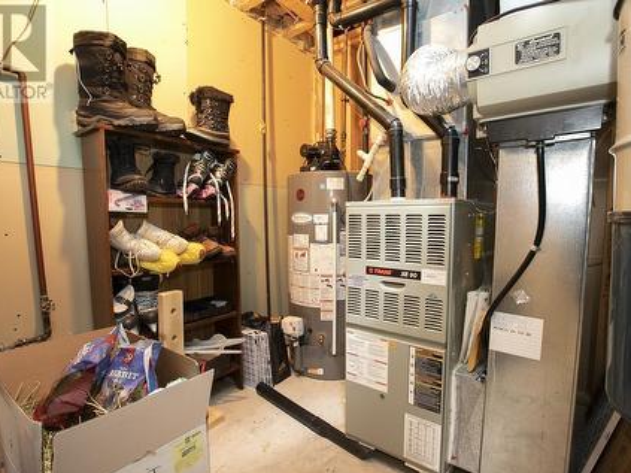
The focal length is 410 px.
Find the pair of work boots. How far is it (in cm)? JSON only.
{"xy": [117, 84], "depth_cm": 145.4}
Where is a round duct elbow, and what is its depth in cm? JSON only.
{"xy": [434, 81], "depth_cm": 122.3}
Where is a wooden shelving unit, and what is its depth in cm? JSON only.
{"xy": [172, 221], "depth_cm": 184.7}
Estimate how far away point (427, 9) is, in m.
1.49
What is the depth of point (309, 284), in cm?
206.1
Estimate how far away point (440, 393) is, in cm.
125.7
